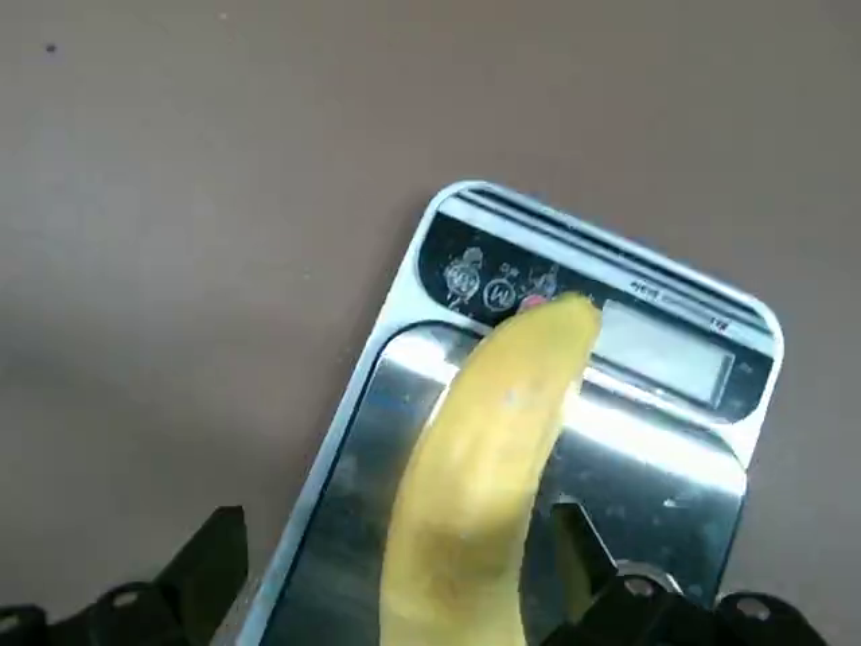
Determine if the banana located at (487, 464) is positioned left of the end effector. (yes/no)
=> No
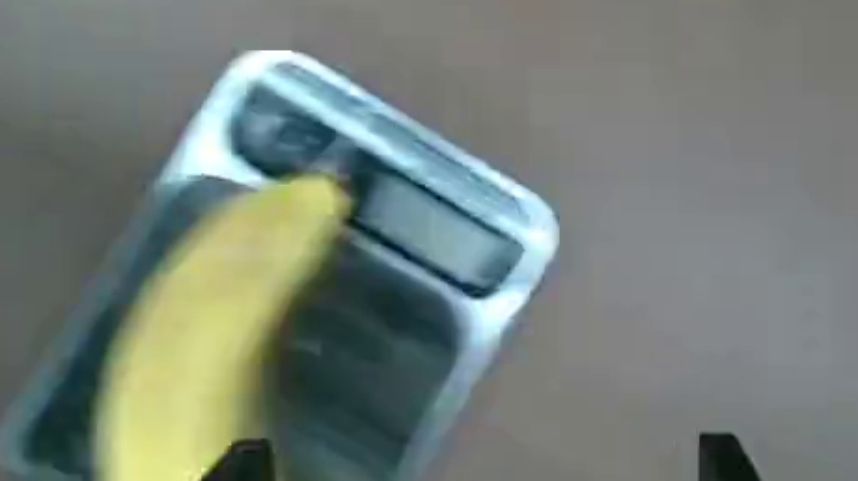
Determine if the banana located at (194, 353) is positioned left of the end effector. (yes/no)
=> Yes
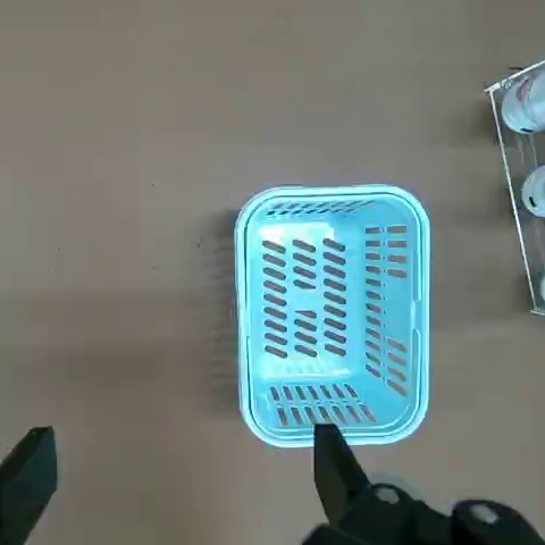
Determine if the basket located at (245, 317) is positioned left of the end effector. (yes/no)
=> No
